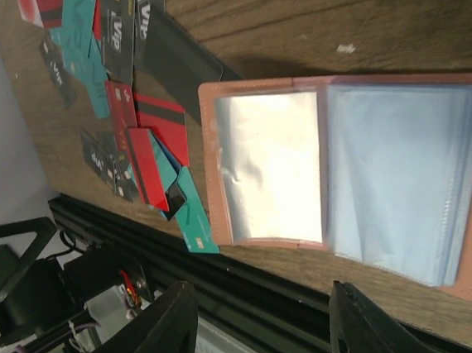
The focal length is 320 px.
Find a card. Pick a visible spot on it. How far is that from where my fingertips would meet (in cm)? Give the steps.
Where the fingertips would meet: at (263, 300), depth ≈ 9.5 cm
Card: at (49, 51), depth ≈ 40.2 cm
Ahead = object depth - fingertip depth = 40.2 - 9.5 = 30.7 cm
Right of the fingertips ≈ -26.5 cm
Down from the fingertips ≈ -20.2 cm
Straight-line distance = sqrt(ahead^2 + right^2 + down^2) = sqrt(30.7^2 + (-26.5)^2 + (-20.2)^2) = 45.3 cm
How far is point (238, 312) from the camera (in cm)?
31.3
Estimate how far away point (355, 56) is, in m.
0.157
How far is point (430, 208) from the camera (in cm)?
14.6
